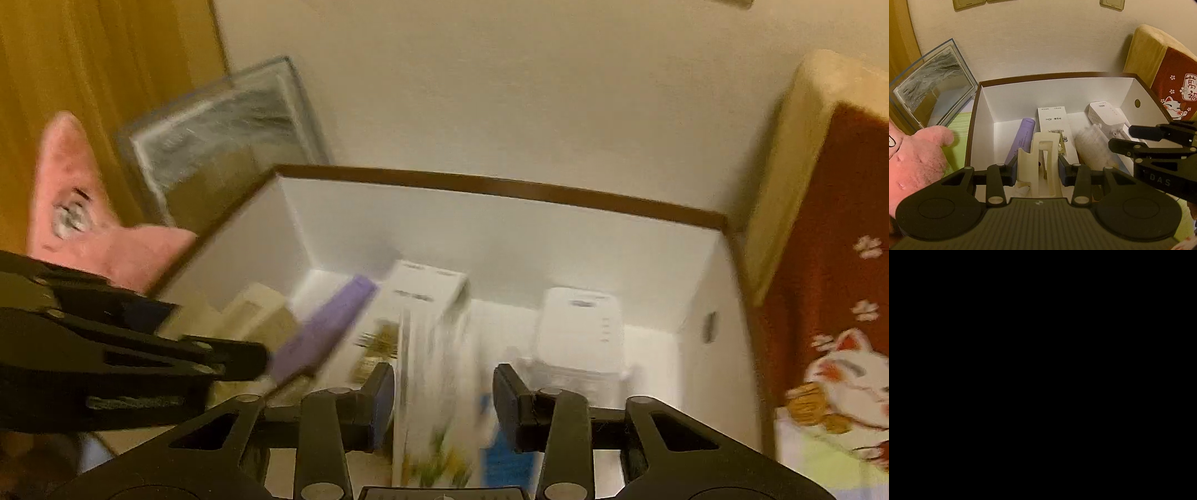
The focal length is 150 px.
Checking: how far is the white carton at x=1054, y=123 from my camera right now, in centimeters? Just the number. Answer: 28.2
What's the camera depth reading for the brown-rimmed white box at x=1043, y=76, in centimeters? Just the number. Answer: 25.2
How far off is the point at x=1031, y=238 from whoever took this picture, in centimeters? Just the number. Answer: 4.0
How far into the scene is the white adapter at x=1106, y=113, counting from the camera, in centimeters? Just the number. Answer: 29.4
Report the depth value at the purple tube at x=1021, y=139. Answer in centimeters. Just the number. Answer: 27.7
